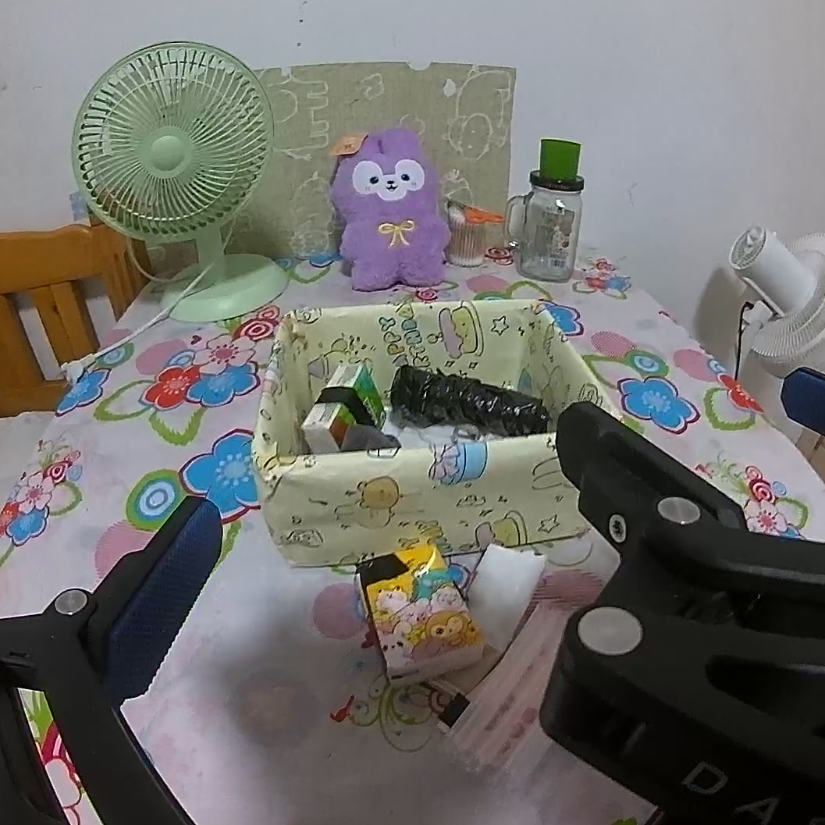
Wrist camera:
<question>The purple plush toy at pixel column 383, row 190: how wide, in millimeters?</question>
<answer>Approx. 121 mm</answer>
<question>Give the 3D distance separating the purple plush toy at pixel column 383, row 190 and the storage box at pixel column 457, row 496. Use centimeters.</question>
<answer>Approx. 43 cm</answer>
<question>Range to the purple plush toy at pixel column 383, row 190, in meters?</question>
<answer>Approx. 0.56 m</answer>
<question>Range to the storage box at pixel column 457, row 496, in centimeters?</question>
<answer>Approx. 24 cm</answer>
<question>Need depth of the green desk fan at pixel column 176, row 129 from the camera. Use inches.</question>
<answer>Approx. 15 in</answer>
